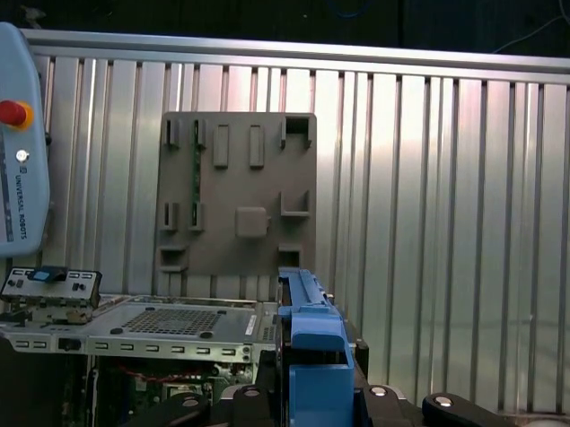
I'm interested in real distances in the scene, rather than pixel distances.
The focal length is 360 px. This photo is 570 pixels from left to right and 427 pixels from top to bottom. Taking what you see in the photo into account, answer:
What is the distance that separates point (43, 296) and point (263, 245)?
246mm

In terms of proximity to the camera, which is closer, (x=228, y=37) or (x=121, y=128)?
(x=121, y=128)

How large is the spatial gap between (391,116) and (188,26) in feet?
3.701

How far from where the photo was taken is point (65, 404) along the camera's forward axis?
0.449 metres

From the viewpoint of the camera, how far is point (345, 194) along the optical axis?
0.482 m

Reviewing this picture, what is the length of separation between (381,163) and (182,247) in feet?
0.936

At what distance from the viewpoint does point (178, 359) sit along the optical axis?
30.2cm

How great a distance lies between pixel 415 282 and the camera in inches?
18.84

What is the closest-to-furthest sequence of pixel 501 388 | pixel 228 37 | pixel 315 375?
1. pixel 315 375
2. pixel 501 388
3. pixel 228 37

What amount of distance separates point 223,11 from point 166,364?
4.440 feet

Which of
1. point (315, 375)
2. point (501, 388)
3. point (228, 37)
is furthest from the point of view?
point (228, 37)

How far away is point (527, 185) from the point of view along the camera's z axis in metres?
0.486

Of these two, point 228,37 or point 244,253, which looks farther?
point 228,37

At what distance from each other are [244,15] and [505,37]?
99.2cm

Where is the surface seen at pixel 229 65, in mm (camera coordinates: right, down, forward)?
(-76, -203, 485)

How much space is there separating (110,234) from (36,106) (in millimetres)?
183

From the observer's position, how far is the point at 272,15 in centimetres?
132.6

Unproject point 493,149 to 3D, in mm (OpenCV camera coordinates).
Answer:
(288, -89, 487)

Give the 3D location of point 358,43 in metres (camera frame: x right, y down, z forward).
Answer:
(0.275, -0.636, 1.326)

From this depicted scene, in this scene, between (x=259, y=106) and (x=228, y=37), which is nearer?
(x=259, y=106)

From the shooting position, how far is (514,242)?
0.482m

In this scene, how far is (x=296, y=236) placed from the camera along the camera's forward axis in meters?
0.471

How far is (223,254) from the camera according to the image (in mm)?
468
